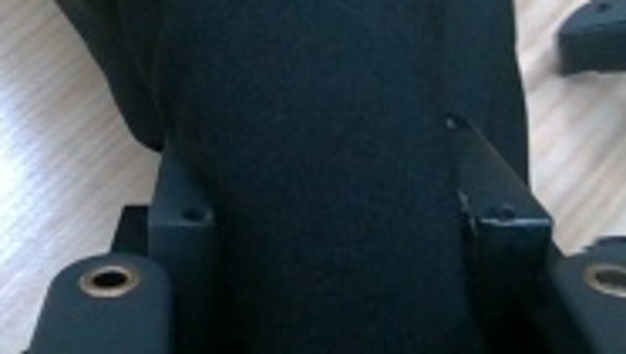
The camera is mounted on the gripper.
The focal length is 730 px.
Going straight from the cloth at (321, 5) to the spot at (456, 352) covers 1.6 in.
The picture puts the cloth at (321, 5) at a depth of 3.3 in.
Weighing the spot at (75, 257) against the spot at (624, 298) for camera distance, the nearer is the spot at (624, 298).
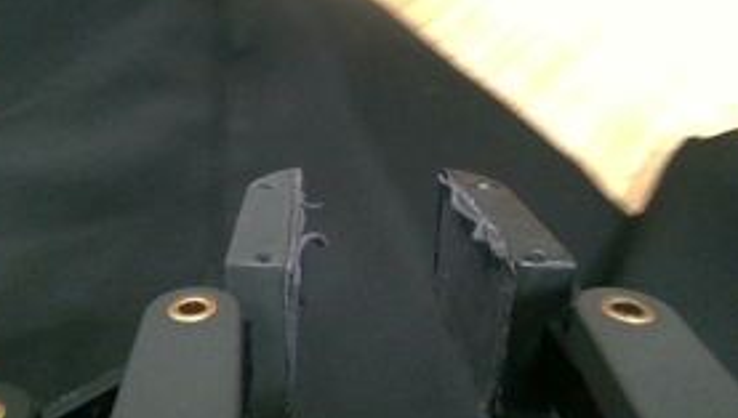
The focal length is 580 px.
Going straight from the spot at (419, 246) to the black garment at (19, 158) covers 5.6 in.
The picture puts the spot at (470, 118) at a depth of 9.5 in.
Weighing the spot at (590, 86) against the black garment at (19, 158) for camera distance, the nearer is the black garment at (19, 158).
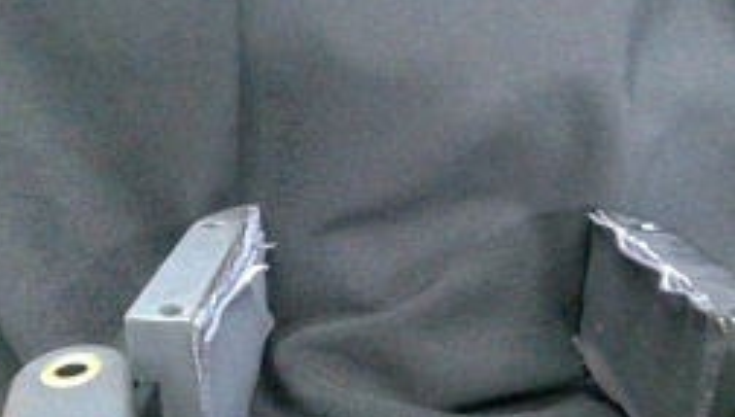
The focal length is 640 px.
Going straight from the spot at (436, 345) to the cloth at (401, 147) covers 1.4 in.
The picture puts the spot at (555, 395) at a depth of 4.6 in.
Weighing the cloth at (401, 147) against the spot at (663, 150) for camera distance, the nearer is the cloth at (401, 147).
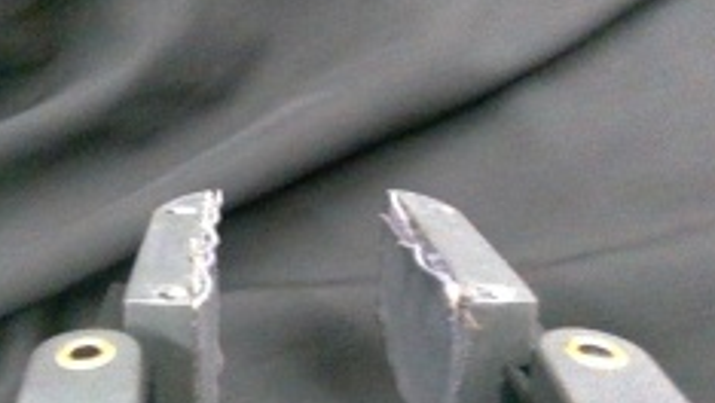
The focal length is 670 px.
Going straight from the trousers at (591, 71) to the spot at (255, 10) covers 4.3 in.
The picture puts the trousers at (591, 71) at a depth of 8.7 in.
Weighing the spot at (319, 111) against the spot at (612, 398) for camera distance, the nearer is the spot at (612, 398).
